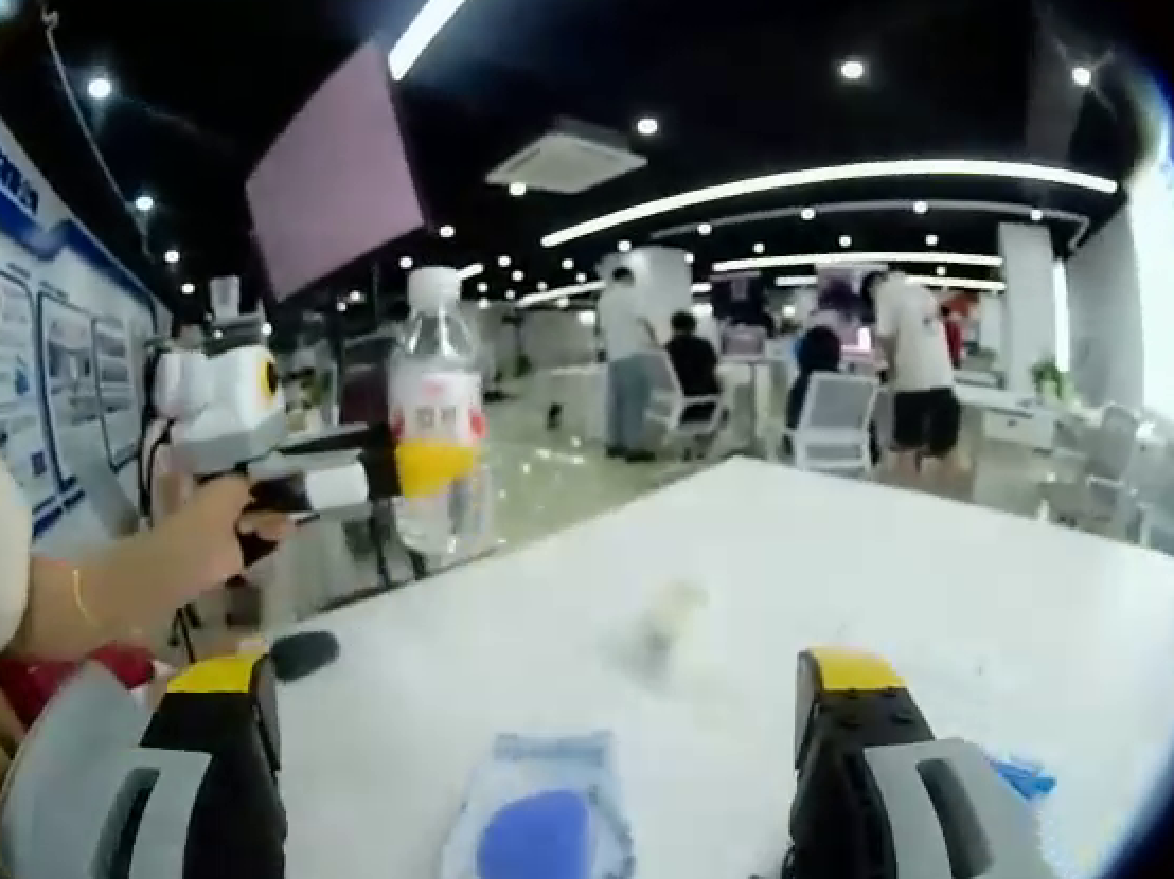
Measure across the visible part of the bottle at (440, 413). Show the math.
Actual size ≈ 5.7 cm
Endpoints: (390, 417), (485, 410)
Size in pixels = √((485 − 390)² + (417 − 410)²) = 95 px
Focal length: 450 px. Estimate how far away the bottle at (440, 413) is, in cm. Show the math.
Distance from the camera = focal length × actual size ÷ size in pixels = 450 × 5.7 ÷ 95 = 27.0 cm
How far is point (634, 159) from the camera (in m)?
2.691
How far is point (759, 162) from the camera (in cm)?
300.7
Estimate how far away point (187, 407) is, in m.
0.190
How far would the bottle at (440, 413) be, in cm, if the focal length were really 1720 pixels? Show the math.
Distance from the camera = focal length × actual size ÷ size in pixels = 1720 × 5.7 ÷ 95 = 103.2 cm
